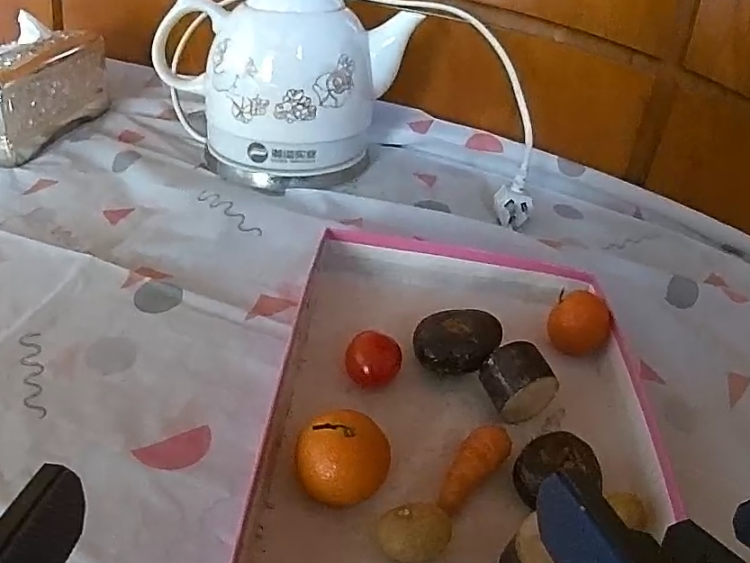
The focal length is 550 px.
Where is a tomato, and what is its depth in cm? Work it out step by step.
Pixel: (374, 358)
Edge pixels: (344, 359), (402, 359)
Span in pixels = 402 - 344 = 58 px
Physical span ≈ 2.9 cm
Distance = focal length * physical span / span in pixels = 550 * 2.9 / 58 = 27.5 cm
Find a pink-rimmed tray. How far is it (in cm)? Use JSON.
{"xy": [267, 444], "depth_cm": 22.0}
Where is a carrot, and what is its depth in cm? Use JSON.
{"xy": [474, 467], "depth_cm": 22.8}
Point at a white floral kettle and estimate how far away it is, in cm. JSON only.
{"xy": [288, 88], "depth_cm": 40.6}
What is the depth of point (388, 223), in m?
0.404
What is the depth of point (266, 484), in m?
0.220
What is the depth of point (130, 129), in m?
0.542
